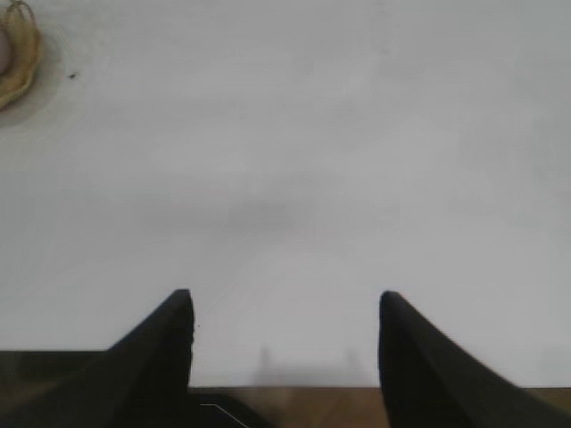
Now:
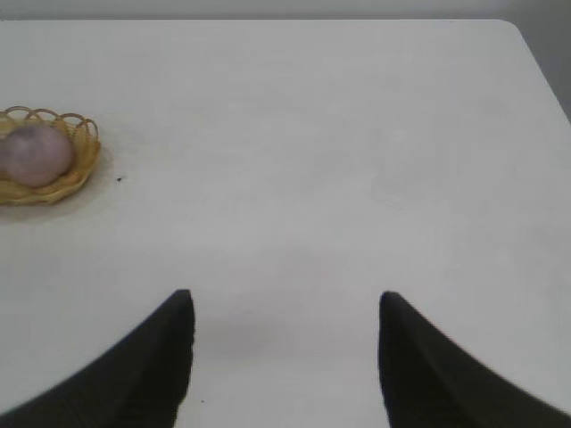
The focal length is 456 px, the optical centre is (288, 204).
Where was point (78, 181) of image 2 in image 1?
[23, 82]
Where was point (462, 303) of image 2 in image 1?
[463, 218]
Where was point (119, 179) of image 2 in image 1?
[72, 76]
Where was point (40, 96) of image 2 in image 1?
out of view
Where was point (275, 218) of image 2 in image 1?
[258, 124]
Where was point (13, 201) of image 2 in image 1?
out of view
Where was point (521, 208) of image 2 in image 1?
[537, 102]
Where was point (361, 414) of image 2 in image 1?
[354, 339]
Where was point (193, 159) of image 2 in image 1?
[157, 47]
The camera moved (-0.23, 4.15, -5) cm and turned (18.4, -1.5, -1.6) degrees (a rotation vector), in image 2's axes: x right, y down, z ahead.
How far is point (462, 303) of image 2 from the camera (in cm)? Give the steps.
Same point in image 1: (463, 218)
Lens distortion: small
Without the rotation = (463, 218) rotated by (-18.4, 1.5, 1.6) degrees = (487, 378)
Parallax in y = 378 − 303 = 75 px
Pixels from centre = 378 − 204 = 174 px
Depth = (focal length × move down − pixels from centre × move ahead) / parallax = (456 × 4.15 − 174 × (-5)) / 75 = (1892.4 − (-870)) / 75 = 2762.4 / 75 = 36.8 cm
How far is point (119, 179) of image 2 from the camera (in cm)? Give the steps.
Same point in image 1: (72, 76)
Lens distortion: small
Without the rotation = (72, 76) rotated by (-18.4, 1.5, 1.6) degrees = (96, 221)
Parallax in y = 221 − 179 = 42 px
Pixels from centre = 221 − 204 = 17 px
Depth = (focal length × move down − pixels from centre × move ahead) / parallax = (456 × 4.15 − 17 × (-5)) / 42 = (1892.4 − (-85)) / 42 = 1977.4 / 42 = 47.1 cm
